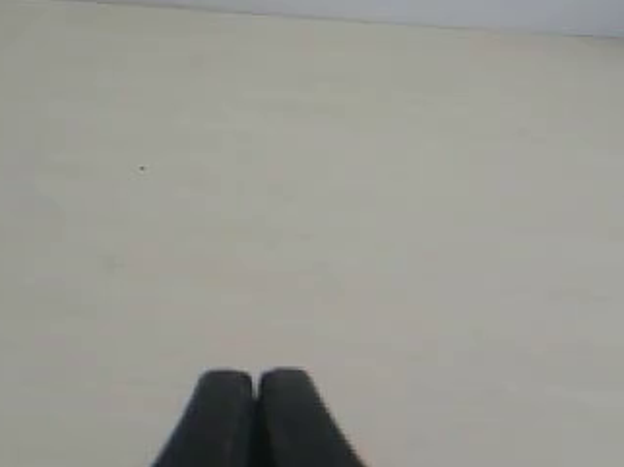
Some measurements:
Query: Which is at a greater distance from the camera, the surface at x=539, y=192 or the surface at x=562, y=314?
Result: the surface at x=539, y=192
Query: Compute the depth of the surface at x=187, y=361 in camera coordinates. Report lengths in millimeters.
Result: 395mm
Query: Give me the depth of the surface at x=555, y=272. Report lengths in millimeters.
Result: 461mm
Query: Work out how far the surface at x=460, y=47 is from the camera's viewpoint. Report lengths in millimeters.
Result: 658mm
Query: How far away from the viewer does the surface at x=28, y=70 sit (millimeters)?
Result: 594mm
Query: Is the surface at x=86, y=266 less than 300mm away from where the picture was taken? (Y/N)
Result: N
